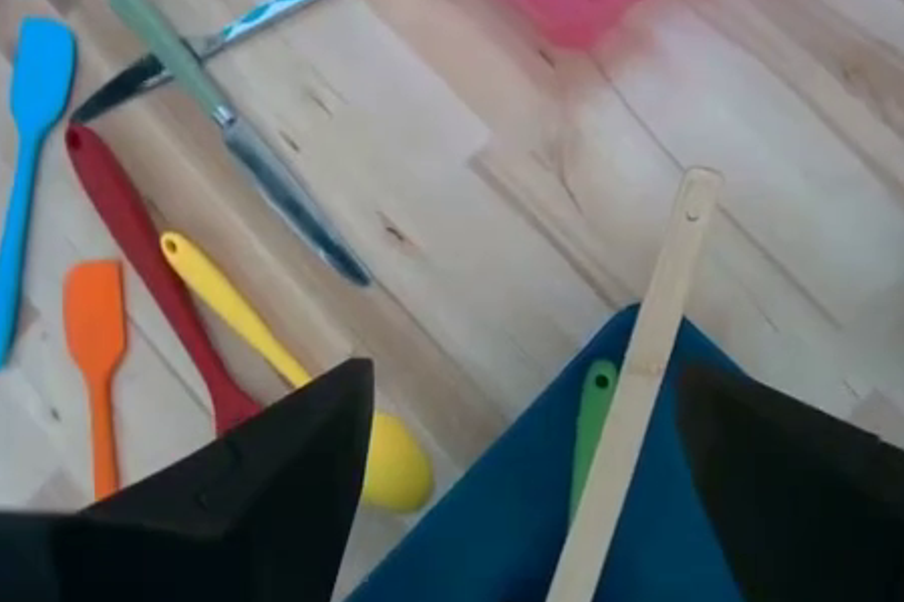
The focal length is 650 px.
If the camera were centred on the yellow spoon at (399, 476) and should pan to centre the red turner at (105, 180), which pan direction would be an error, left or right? right
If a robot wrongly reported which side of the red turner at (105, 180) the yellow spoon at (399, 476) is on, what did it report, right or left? left
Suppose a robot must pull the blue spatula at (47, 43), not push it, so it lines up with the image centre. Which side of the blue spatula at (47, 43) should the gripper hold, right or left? right
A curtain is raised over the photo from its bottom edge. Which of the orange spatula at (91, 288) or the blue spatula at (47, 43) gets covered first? the orange spatula
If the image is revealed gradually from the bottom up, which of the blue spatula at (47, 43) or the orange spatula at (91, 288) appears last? the blue spatula
